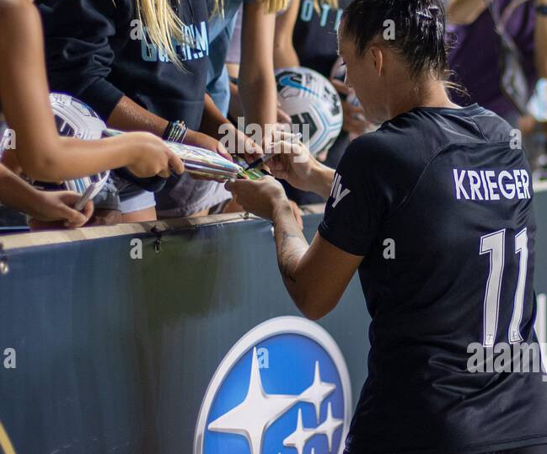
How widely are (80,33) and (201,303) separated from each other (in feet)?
2.41

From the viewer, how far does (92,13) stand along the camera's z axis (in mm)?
3036

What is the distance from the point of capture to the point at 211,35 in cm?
346

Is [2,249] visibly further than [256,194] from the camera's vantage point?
No

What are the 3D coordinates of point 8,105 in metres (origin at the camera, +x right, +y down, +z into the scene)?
(-0.51, -0.23, 2.42)

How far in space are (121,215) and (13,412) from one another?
0.95 m

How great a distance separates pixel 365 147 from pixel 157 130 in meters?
0.76

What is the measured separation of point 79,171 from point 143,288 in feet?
0.93

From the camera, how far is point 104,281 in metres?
2.52

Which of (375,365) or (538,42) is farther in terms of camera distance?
(538,42)

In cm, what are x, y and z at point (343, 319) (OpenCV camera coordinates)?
(19, 25, 343)

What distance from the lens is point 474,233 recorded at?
2505mm

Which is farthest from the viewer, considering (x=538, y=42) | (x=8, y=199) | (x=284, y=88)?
(x=538, y=42)

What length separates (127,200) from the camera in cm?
319

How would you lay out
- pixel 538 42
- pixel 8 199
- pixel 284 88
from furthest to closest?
1. pixel 538 42
2. pixel 284 88
3. pixel 8 199

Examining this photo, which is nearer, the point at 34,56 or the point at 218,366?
the point at 34,56

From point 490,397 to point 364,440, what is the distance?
265mm

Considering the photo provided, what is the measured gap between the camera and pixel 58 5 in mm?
3039

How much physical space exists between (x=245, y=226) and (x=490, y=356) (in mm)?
741

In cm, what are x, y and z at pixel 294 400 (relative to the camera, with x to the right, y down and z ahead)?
(5, 42, 313)

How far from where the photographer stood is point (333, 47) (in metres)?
4.18

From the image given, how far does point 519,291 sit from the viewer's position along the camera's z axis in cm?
265

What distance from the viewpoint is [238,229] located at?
299cm
